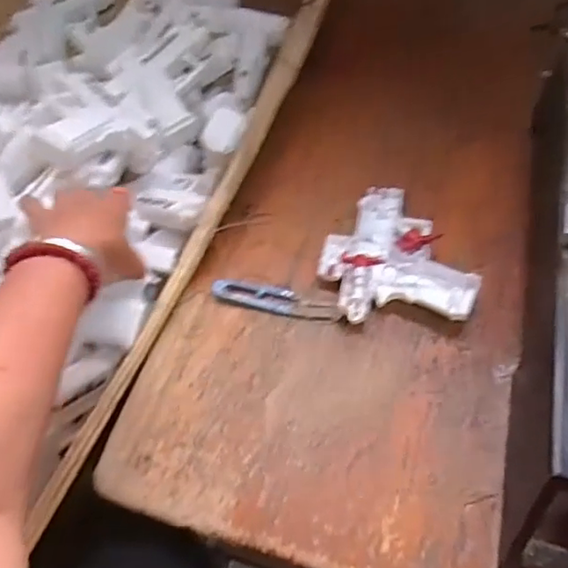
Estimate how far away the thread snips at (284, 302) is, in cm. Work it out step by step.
Edge pixels: (210, 287), (341, 313)
Physical size ≈ 11.3 cm
Apparent size = √((341 − 210)² + (313 − 287)²) = 134 px
Focal length ≈ 580 px
Distance from the camera = focal length × physical size ÷ apparent size = 580 × 11.3 ÷ 134 = 48.9 cm
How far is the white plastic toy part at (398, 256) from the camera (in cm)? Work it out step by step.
Edge pixels: (318, 275), (479, 275)
Physical size ≈ 14.2 cm
Apparent size = 479 − 318 = 161 px
Distance from the camera = focal length × physical size ÷ apparent size = 580 × 14.2 ÷ 161 = 51.2 cm
